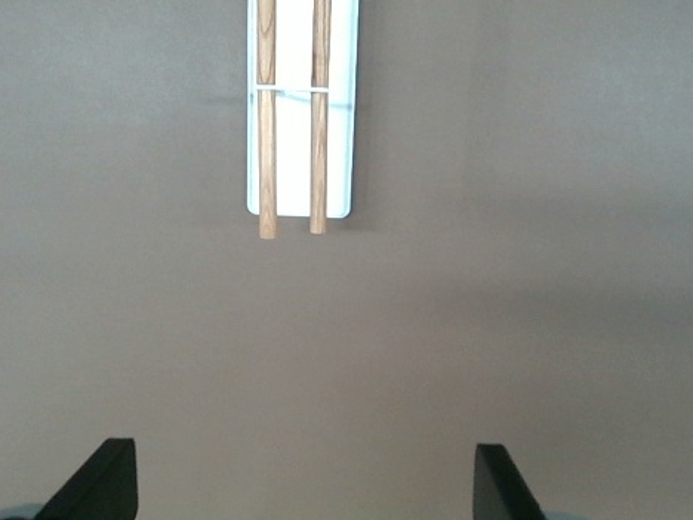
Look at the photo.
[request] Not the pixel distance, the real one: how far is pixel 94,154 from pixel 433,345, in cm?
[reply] Looks like 40.3 centimetres.
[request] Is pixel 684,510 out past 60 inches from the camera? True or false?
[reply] false
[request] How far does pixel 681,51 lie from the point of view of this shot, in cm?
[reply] Around 54.1 centimetres.
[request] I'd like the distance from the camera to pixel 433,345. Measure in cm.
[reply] Estimated at 61.4 centimetres.
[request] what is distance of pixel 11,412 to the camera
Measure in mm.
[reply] Somewhere near 646 millimetres.
